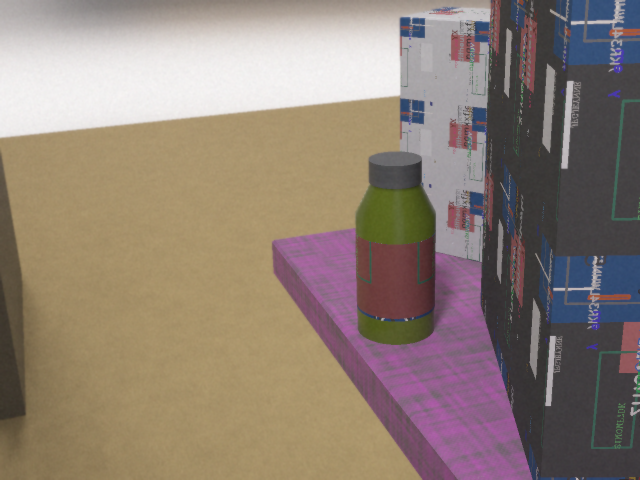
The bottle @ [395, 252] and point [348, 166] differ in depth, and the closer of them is the bottle @ [395, 252].
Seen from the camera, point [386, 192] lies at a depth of 0.49 m.
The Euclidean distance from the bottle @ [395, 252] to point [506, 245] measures 0.07 m.
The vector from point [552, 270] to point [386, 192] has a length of 0.16 m.
